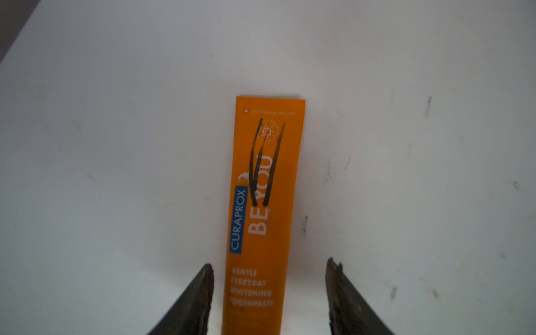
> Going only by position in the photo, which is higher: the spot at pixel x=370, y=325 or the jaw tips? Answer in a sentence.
The jaw tips are higher in the photo.
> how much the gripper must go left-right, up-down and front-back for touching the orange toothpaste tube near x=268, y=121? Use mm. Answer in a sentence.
In gripper coordinates, the offset from the fingertips to the orange toothpaste tube is 1 mm right, 58 mm up and 52 mm forward.
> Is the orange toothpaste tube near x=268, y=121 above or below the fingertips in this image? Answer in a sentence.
In the image, the orange toothpaste tube near x=268, y=121 is above the fingertips.
